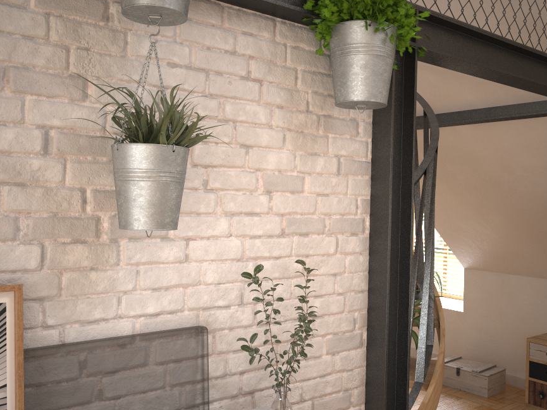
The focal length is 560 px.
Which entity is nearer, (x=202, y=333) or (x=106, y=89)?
(x=106, y=89)

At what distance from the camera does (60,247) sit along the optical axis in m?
1.43

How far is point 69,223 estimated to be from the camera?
4.74ft

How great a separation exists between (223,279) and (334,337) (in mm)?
528

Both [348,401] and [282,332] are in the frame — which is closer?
[282,332]

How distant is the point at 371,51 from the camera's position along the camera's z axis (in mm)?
1721

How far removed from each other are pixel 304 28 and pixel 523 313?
4490 millimetres

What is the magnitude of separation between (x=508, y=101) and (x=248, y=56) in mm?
2592

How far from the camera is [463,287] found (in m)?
6.54

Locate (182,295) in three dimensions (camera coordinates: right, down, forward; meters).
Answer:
(-0.26, 0.26, 1.64)

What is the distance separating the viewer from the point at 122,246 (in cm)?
153

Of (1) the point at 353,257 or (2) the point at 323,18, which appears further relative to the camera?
(1) the point at 353,257

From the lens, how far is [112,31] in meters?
1.50

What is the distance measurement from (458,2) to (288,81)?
1997mm

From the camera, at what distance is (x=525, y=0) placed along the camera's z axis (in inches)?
121

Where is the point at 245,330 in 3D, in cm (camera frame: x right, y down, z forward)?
(-9, 40, 178)

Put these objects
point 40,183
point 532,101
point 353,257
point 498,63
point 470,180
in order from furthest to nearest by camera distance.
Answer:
1. point 470,180
2. point 532,101
3. point 498,63
4. point 353,257
5. point 40,183

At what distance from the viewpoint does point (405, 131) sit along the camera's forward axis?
2140 millimetres

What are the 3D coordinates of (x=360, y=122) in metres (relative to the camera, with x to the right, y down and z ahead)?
(0.33, -0.31, 2.07)

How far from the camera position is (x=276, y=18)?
183cm

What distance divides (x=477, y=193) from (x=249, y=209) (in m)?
3.48

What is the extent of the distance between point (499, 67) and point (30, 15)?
79.7 inches

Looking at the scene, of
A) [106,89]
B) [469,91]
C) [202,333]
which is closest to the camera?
[106,89]
